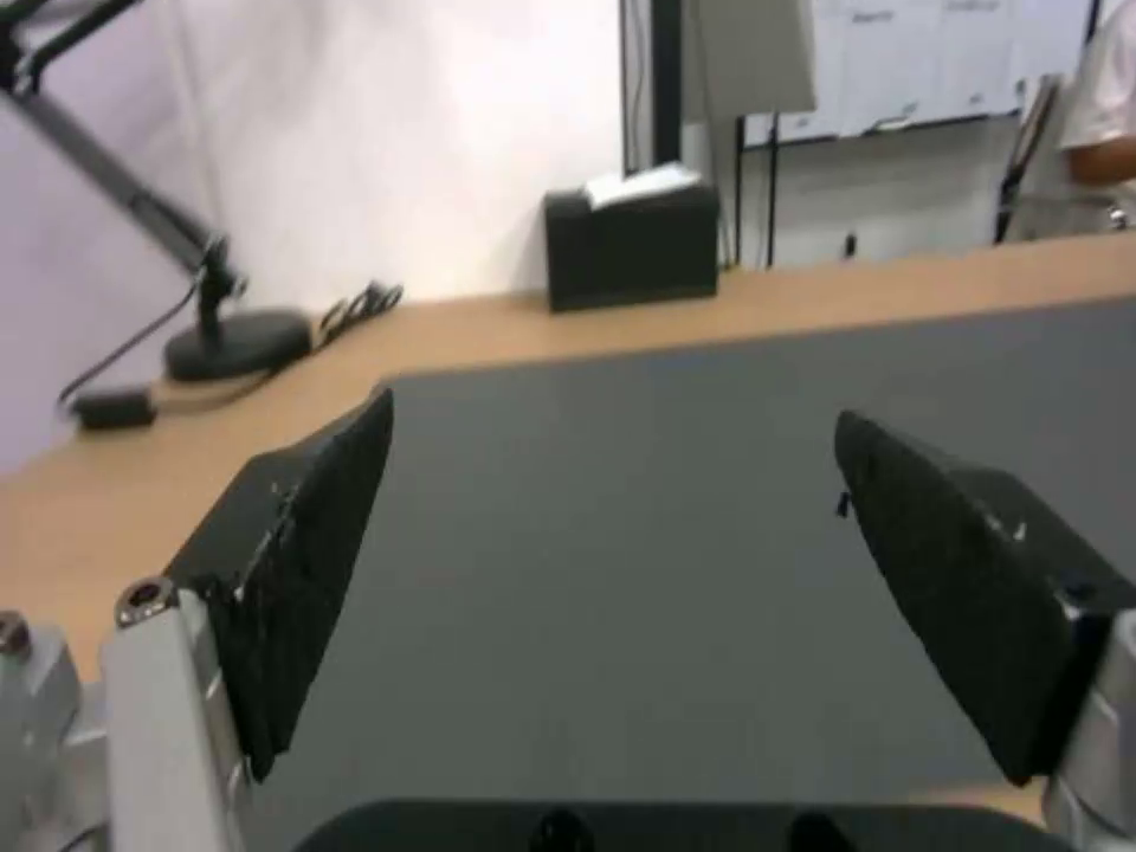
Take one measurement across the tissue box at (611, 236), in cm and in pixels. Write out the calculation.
Actual size ≈ 20.0 cm
Opposite edges: (544, 244), (717, 225)
Apparent size = √((717 - 544)² + (244 - 225)²) = 174 px
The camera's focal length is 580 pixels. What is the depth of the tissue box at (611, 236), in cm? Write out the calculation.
Depth = focal length × actual size / apparent size = 580 × 20.0 / 174 = 66.7 cm
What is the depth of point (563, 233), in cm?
65.4
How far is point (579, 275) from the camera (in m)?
0.669
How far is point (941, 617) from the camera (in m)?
0.097
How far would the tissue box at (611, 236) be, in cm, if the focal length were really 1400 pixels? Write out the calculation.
Depth = focal length × actual size / apparent size = 1400 × 20.0 / 174 = 160.9 cm
